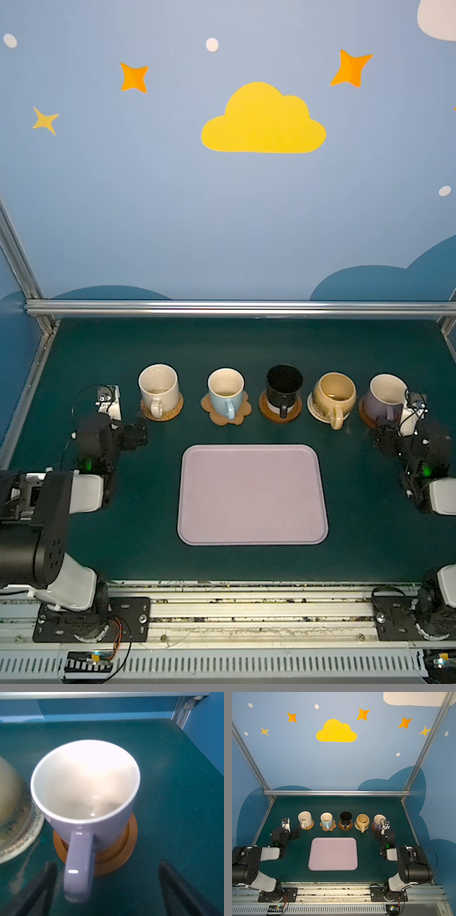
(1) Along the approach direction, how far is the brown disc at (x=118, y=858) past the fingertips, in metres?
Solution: 0.038
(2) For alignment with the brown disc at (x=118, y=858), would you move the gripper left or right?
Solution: right
